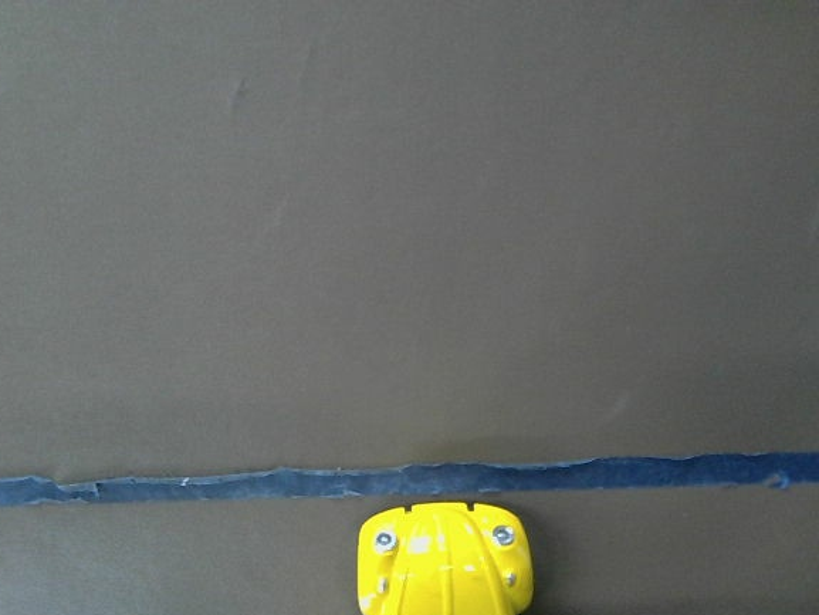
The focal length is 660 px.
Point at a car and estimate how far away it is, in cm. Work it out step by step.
Position in the image: (444, 567)
Edge pixels: (358, 591), (532, 591)
Apparent size = 532 - 358 = 174 px
Real size ~ 4.7 cm
Depth = focal length * real size / apparent size = 660 * 4.7 / 174 = 17.8 cm
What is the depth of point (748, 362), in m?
0.182
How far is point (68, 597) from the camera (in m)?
0.201
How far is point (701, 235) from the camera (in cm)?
17.5
